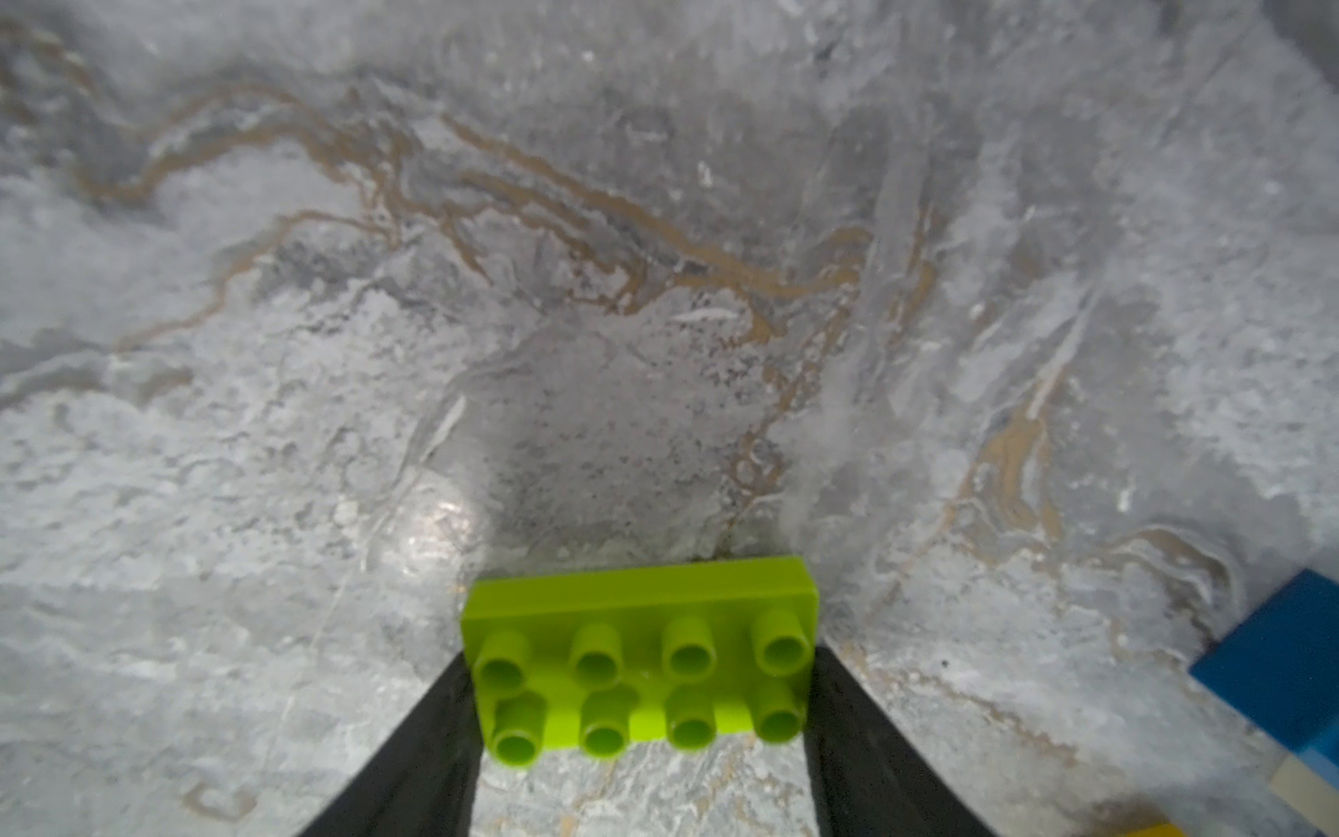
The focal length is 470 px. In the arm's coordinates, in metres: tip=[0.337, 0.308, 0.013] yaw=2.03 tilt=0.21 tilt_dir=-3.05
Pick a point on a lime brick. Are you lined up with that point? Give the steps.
Lime brick: pixel (640, 651)
Going straight down, the gripper lands at: (652, 677)
Offset right in the image ≈ -0.003 m
Offset up in the image ≈ 0.013 m
Image right, in the arm's axes = (cos(yaw), sin(yaw)) = (cos(2.03), sin(2.03)) = (-0.443, 0.896)
Image up, in the arm's axes = (-sin(yaw), cos(yaw)) = (-0.896, -0.443)
Move = offset right × image right + offset up × image up = -0.003 × (-0.443, 0.896) + 0.013 × (-0.896, -0.443) = (-0.010, -0.008) m
Target = tip + move = (0.337, 0.308) + (-0.010, -0.008) = (0.327, 0.300) m
Distance to move = √((-0.010)² + (-0.008)²) = 0.013 m
Lined up (within 0.02 m)? 0.013 < 0.02, so yes
